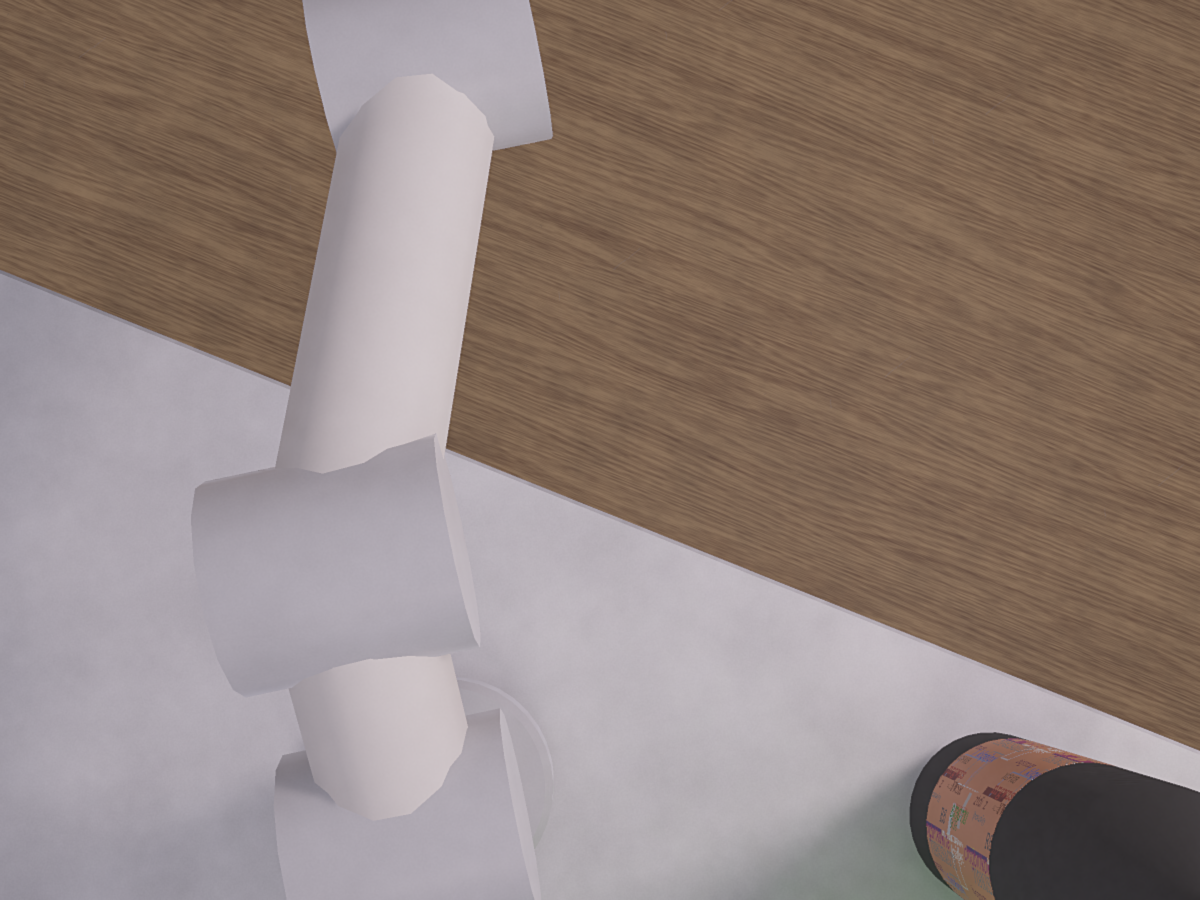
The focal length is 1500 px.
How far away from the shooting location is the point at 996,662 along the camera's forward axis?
1.707 metres

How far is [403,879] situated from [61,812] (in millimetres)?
305

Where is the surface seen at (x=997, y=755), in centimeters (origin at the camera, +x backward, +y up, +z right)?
(-71.6, -14.6, 19.0)

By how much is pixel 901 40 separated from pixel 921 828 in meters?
1.237

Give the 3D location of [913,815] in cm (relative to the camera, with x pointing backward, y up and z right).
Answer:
(-78.5, -19.1, 16.4)

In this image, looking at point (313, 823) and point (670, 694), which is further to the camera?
point (670, 694)

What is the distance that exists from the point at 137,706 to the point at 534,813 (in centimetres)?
22.0

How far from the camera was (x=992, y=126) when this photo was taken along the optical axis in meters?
1.772

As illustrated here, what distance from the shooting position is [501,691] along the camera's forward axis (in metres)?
0.786

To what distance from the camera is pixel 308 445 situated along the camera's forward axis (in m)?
0.560

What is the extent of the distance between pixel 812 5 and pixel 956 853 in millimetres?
1306

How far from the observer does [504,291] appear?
1743mm

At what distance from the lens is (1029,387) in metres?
1.740

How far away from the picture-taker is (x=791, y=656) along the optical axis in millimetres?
802

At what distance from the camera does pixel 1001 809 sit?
2.118 ft

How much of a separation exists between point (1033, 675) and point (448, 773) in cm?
126.2

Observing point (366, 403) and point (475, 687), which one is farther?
point (475, 687)

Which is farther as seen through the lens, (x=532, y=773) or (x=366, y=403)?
(x=532, y=773)

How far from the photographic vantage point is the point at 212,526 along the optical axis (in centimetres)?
54.0

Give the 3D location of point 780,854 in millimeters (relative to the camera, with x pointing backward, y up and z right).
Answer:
(-791, -214, 95)

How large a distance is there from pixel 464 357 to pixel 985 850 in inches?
46.00
